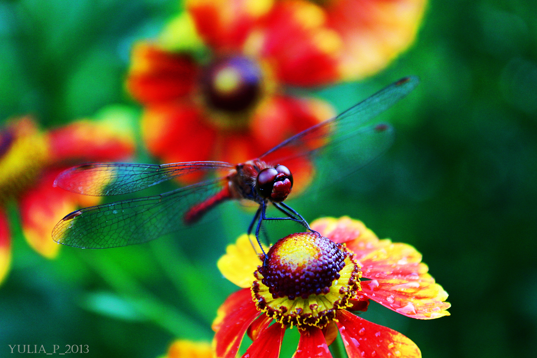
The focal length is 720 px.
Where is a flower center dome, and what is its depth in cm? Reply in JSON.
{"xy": [305, 281], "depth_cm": 9.6}
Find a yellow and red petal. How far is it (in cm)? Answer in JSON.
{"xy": [403, 283], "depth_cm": 9.6}
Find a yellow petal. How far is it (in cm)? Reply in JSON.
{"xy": [240, 261], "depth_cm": 10.7}
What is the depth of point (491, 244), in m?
0.159
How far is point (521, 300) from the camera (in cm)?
15.0
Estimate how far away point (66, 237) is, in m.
0.107
